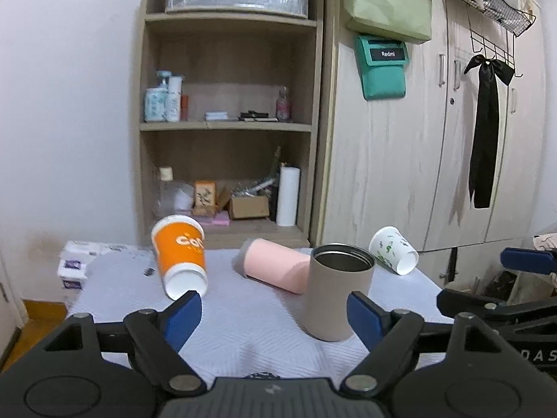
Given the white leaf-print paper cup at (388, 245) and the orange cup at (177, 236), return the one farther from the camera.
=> the white leaf-print paper cup
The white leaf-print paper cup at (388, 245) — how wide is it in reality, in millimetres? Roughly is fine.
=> roughly 60 millimeters
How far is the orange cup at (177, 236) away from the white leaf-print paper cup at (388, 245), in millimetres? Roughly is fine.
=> roughly 373 millimeters
